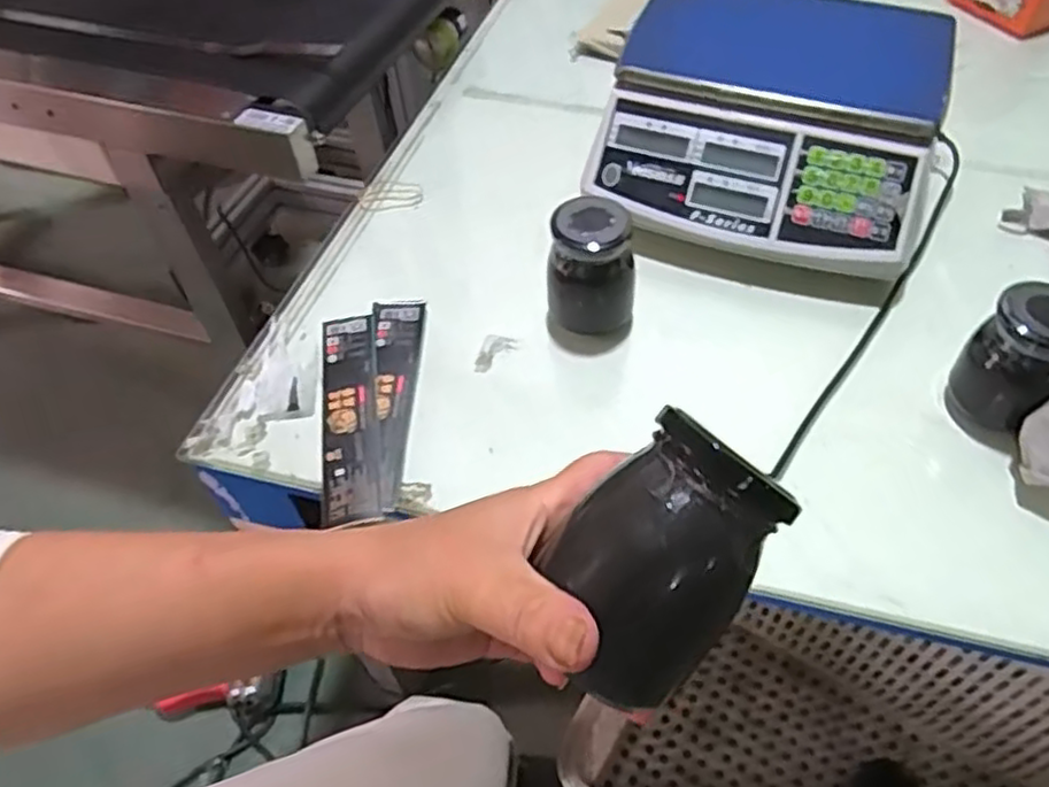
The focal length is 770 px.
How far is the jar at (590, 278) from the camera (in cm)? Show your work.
Opposite edges: (592, 195), (592, 343)
Actual size ≈ 11.1 cm
Apparent size = 343 - 195 = 148 px
Distance from the camera = focal length × actual size / apparent size = 770 × 11.1 / 148 = 57.8 cm
